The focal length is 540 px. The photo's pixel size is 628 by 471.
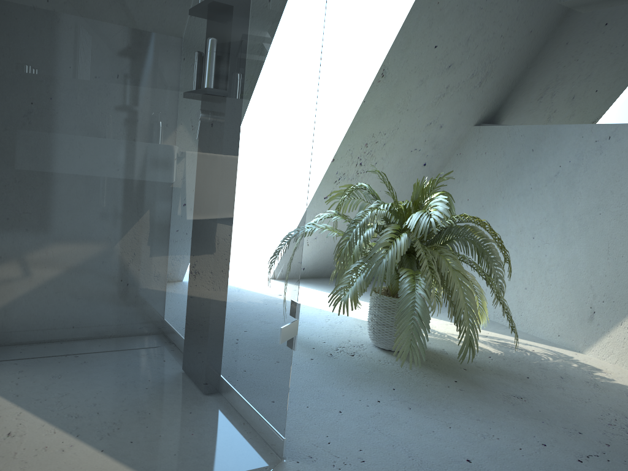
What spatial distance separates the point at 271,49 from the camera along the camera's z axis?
3.93 feet

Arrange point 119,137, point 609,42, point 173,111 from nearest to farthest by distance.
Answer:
point 119,137 → point 173,111 → point 609,42

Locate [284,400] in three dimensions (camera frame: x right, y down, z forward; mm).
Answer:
(-82, 464, 1534)

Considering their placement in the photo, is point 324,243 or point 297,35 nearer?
point 297,35

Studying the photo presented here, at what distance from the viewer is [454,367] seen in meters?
2.52

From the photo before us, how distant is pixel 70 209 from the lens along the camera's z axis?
0.76 metres

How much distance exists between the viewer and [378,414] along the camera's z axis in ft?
6.38

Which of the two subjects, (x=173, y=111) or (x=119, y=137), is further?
(x=173, y=111)

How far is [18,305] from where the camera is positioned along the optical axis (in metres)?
0.70

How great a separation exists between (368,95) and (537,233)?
1272 mm

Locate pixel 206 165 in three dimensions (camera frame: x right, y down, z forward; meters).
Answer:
(-0.20, -0.13, 1.03)

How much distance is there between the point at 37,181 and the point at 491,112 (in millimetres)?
3344

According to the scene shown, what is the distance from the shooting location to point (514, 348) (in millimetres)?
2911

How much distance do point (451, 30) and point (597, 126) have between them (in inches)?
36.5

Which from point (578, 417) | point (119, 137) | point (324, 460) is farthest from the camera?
point (578, 417)

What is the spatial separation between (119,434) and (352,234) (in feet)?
5.07

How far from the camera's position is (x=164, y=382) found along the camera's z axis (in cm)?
101

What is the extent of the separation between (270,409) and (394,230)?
1.18 metres

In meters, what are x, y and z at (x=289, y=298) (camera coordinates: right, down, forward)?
(-0.07, 0.17, 1.47)

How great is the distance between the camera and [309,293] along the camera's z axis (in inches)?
146

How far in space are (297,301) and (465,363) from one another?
138cm

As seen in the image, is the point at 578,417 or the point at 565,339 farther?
the point at 565,339

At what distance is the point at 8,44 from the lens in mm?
638
